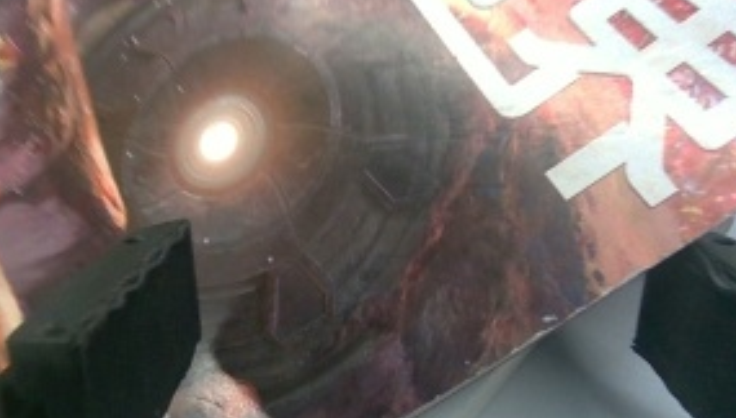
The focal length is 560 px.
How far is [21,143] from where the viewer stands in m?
0.159

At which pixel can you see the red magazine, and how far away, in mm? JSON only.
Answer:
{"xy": [313, 166], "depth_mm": 126}

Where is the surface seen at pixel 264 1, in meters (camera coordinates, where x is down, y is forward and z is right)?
(-0.055, 0.147, -0.027)

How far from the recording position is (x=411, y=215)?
0.097 metres

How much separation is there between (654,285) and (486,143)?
0.116ft

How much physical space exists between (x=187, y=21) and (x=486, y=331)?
118mm

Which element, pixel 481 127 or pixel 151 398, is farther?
pixel 481 127

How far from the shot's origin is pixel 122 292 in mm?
72

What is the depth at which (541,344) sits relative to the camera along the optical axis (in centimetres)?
12.3

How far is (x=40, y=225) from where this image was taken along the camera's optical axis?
14.4 centimetres

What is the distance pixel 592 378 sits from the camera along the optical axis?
117 mm

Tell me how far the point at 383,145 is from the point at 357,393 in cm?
4.8

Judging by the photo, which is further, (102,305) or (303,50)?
(303,50)

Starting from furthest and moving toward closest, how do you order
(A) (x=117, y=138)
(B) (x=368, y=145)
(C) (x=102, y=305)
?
1. (A) (x=117, y=138)
2. (B) (x=368, y=145)
3. (C) (x=102, y=305)

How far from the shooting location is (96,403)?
6.5 centimetres

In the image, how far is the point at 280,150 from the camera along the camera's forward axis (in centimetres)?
13.1

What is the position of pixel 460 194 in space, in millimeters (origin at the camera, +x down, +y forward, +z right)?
(-2, 95, 16)

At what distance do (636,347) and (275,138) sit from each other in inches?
3.43
